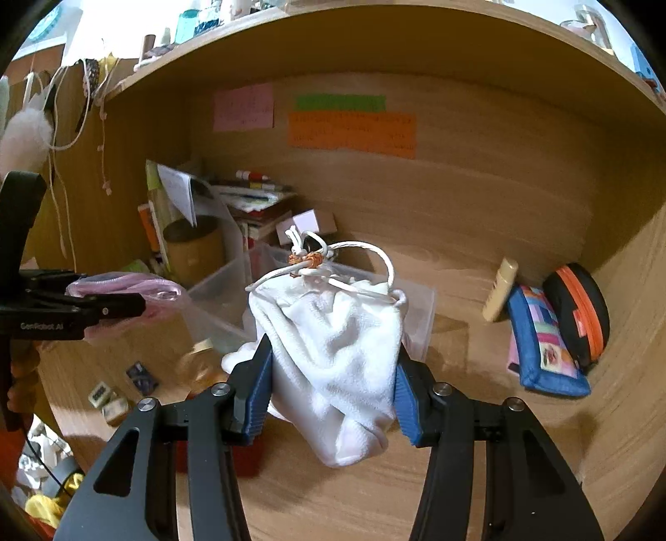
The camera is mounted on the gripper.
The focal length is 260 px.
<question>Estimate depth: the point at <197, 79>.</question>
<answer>29.1 cm.</answer>
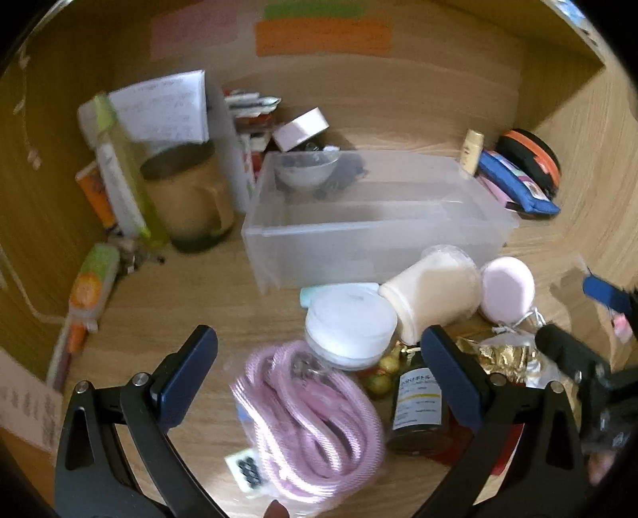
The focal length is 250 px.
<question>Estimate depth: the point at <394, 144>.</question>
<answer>39.5 cm.</answer>
